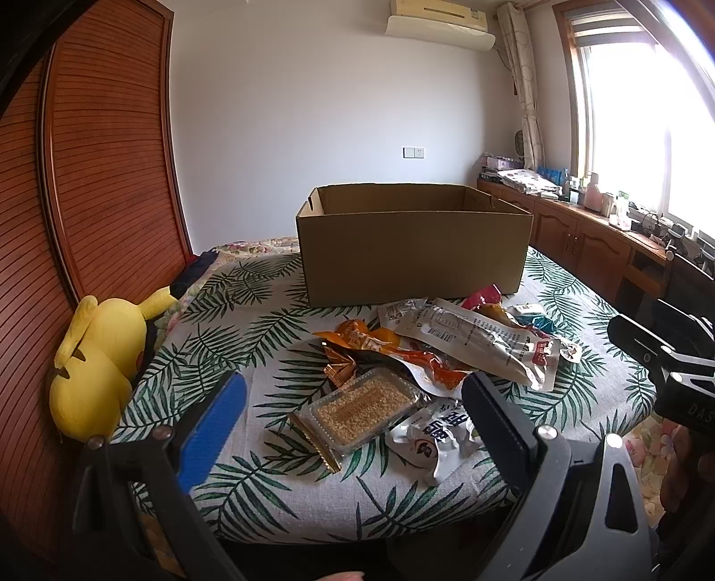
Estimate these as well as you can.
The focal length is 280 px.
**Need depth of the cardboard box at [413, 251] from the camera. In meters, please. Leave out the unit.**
0.313

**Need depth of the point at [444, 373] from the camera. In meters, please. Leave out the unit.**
0.223

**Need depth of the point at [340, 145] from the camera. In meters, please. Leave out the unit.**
1.834

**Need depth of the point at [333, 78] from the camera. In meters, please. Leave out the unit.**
1.548

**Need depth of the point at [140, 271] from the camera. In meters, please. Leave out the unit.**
0.763

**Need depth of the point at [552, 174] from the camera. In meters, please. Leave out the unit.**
1.433

